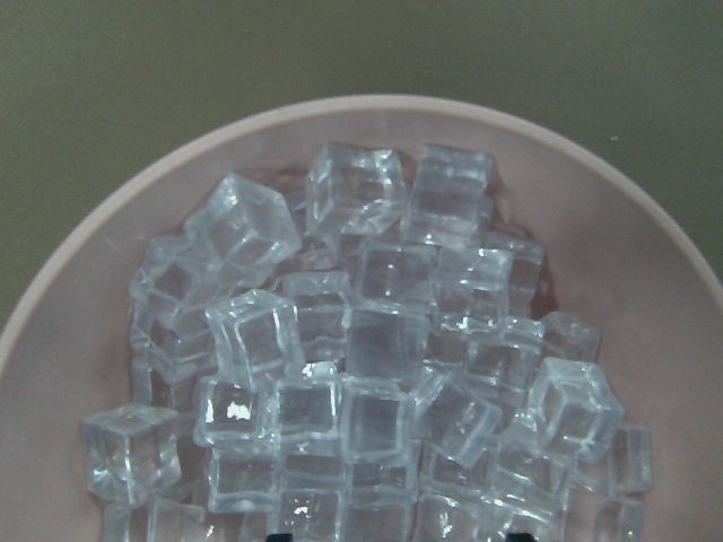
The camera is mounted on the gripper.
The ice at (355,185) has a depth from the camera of 6 inches.
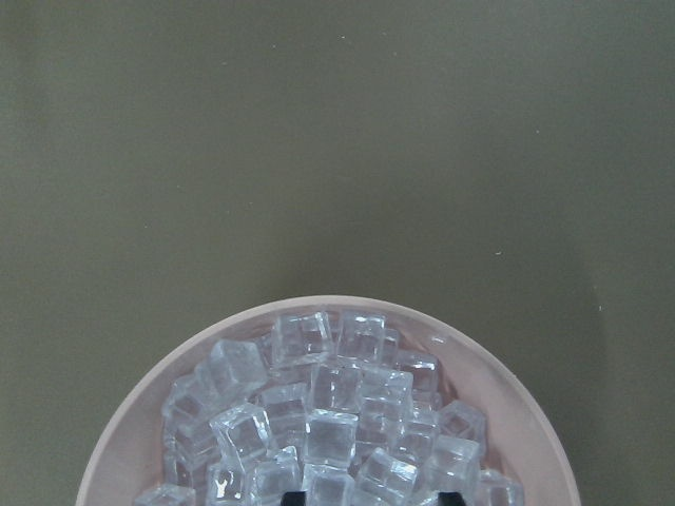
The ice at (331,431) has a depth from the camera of 9 inches.
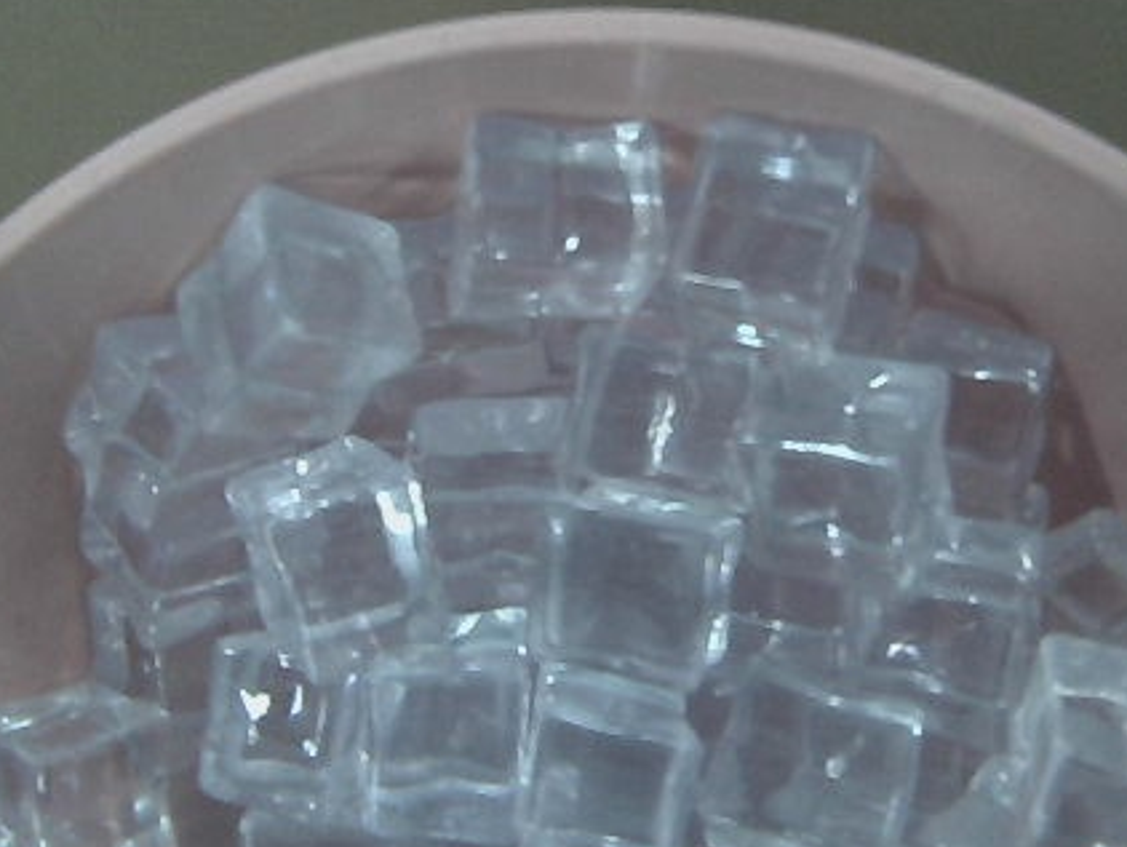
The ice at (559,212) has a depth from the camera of 6 inches.
